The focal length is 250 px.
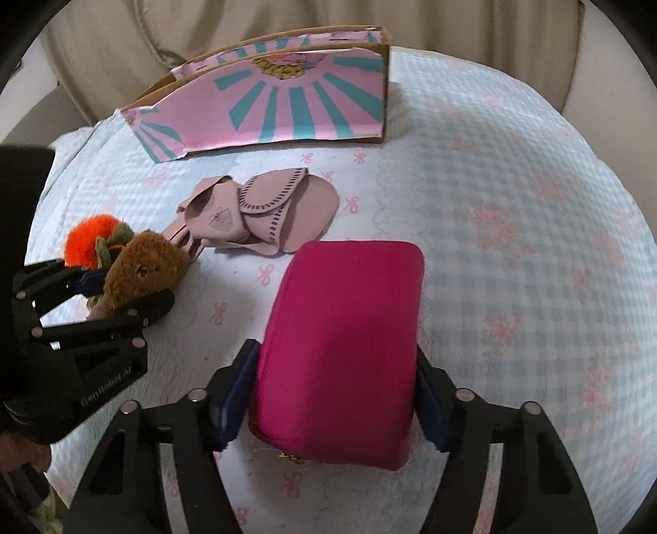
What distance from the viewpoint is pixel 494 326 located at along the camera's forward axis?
0.380 feet

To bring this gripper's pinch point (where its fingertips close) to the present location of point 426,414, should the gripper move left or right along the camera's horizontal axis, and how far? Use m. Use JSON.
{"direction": "right", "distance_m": 0.034}

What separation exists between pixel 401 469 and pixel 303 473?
0.047 m

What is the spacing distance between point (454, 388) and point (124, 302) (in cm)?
16.5

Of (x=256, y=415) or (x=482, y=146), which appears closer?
(x=256, y=415)

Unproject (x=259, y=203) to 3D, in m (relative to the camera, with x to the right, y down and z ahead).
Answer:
(-0.043, -0.047, 0.148)

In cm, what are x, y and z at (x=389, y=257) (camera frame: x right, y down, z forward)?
(2.5, -0.9, 10.3)

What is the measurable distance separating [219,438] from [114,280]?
0.108 metres

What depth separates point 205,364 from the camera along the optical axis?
126mm

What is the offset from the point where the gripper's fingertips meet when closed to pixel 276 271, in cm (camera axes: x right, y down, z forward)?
(-3.2, -4.1, 2.0)

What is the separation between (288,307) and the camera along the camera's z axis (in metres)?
0.101

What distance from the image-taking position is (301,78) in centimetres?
15.3

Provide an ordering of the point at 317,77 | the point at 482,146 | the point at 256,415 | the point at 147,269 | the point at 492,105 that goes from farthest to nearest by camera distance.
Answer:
the point at 492,105 → the point at 482,146 → the point at 317,77 → the point at 147,269 → the point at 256,415

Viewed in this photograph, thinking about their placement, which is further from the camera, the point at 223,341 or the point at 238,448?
the point at 223,341

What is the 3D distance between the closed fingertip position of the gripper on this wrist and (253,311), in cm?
4.8

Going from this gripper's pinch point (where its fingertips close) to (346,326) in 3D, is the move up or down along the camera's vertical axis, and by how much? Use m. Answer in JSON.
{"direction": "up", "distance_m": 0.019}

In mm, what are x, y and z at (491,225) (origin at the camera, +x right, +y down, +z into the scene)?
(113, -36, 146)

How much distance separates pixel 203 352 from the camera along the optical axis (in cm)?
12.9

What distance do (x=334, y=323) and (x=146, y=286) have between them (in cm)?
11.5

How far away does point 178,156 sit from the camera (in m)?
0.236

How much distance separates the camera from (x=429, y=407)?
2.90 inches

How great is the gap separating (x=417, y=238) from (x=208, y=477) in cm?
15.4

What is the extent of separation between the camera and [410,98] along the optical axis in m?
0.245

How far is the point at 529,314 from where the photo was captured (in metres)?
0.115

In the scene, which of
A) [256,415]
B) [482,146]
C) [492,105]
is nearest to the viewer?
[256,415]

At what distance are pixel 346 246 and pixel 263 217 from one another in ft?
0.209

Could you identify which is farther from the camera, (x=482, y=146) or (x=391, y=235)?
(x=482, y=146)
